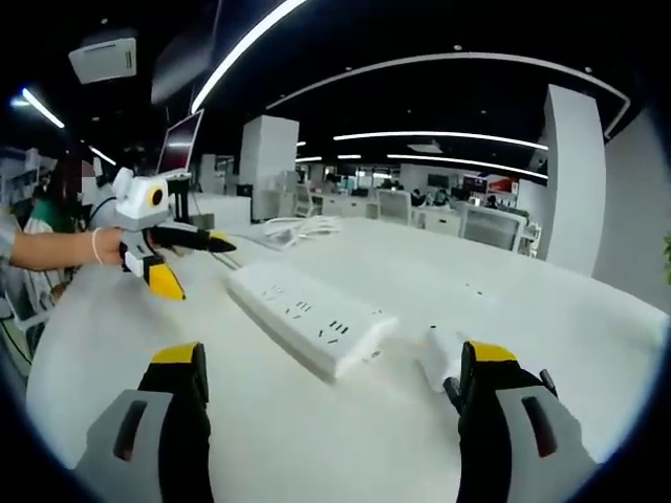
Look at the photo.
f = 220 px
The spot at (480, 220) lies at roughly 1.21 m from the camera.
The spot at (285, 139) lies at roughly 4.44 m from the camera.
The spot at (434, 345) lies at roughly 0.15 m from the camera.
